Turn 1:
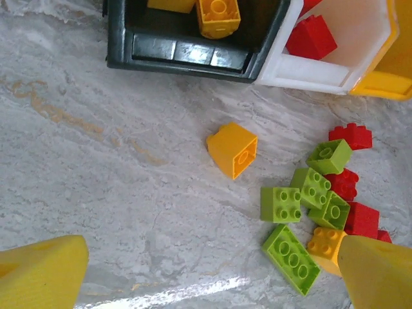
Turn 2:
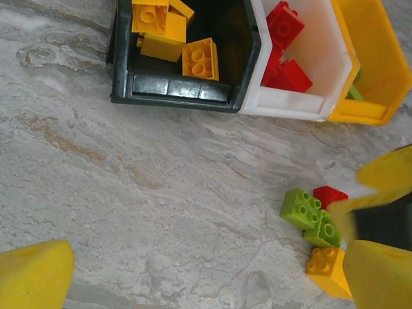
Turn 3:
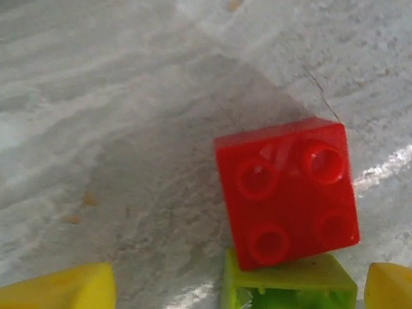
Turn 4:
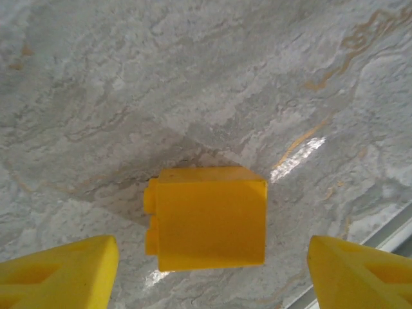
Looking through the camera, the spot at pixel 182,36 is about 11 cm away.
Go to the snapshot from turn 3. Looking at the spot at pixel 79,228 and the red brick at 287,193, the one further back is the spot at pixel 79,228.
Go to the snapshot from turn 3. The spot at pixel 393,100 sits 10 cm from the camera.
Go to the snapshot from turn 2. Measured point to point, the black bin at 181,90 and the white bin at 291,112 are 13 cm apart.
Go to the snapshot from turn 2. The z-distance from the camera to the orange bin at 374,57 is 38 cm.
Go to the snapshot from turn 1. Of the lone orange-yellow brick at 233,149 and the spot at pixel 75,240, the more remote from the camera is the lone orange-yellow brick at 233,149.
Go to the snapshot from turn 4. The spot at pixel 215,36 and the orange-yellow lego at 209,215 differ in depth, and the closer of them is the orange-yellow lego at 209,215.
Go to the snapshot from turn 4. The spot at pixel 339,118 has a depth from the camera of 12 cm.
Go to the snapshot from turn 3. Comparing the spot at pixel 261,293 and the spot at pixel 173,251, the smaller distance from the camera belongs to the spot at pixel 261,293.
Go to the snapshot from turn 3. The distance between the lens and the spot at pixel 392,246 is 11 cm.
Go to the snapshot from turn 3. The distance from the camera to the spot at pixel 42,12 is 10 cm.
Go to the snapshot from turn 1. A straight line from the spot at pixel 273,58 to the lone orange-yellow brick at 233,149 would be 8 cm long.
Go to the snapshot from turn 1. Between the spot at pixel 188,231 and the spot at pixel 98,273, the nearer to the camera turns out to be the spot at pixel 98,273.
